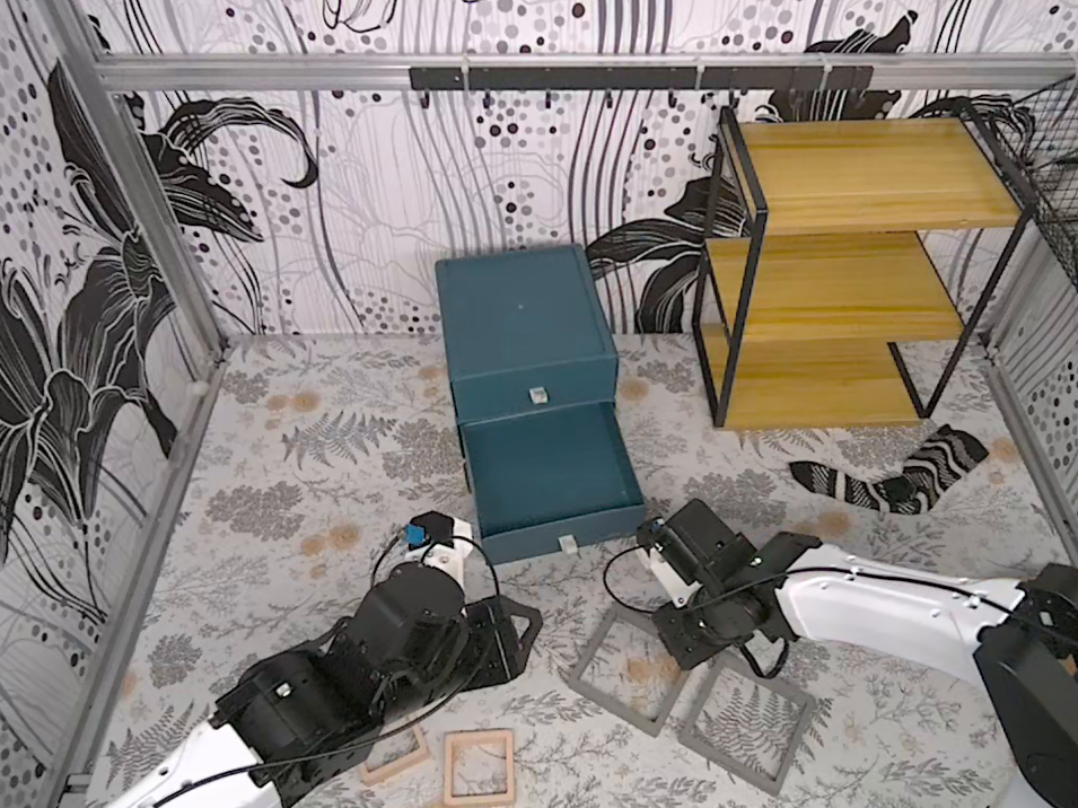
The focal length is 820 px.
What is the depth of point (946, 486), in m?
1.06
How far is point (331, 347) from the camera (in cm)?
123.2
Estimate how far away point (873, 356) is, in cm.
118.9
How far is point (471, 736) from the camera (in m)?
0.86
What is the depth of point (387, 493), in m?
1.06
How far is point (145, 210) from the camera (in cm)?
107.0
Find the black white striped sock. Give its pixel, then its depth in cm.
(945, 451), 107.3 cm
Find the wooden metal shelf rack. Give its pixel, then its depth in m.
(848, 269), 1.084 m
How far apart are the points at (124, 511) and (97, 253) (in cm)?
32.2
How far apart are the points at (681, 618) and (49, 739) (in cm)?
70.1
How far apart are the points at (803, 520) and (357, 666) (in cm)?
65.7
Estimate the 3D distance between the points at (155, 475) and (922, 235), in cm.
111.0
